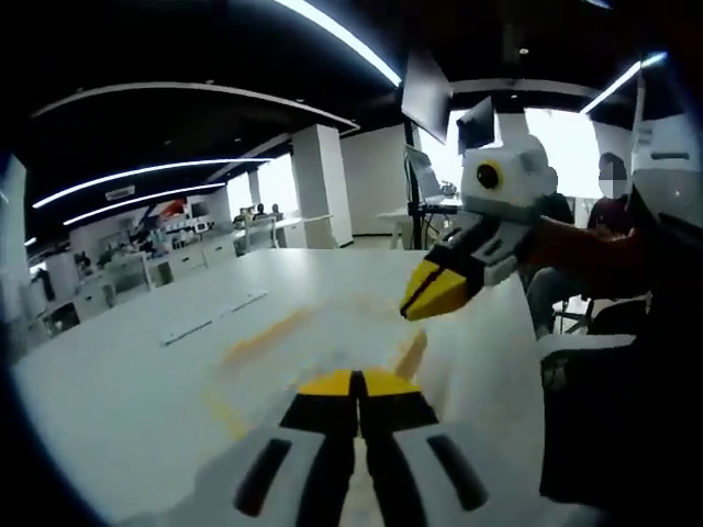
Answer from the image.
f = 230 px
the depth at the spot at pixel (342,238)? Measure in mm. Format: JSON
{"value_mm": 5176}
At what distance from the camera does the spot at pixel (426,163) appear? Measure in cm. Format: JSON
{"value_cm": 98.8}
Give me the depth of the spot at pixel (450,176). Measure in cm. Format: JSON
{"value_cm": 446.2}
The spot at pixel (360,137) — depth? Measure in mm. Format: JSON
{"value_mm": 5539}
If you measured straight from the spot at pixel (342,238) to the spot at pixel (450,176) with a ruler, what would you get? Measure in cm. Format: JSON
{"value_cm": 281.1}
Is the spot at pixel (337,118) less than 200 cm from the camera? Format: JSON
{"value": false}
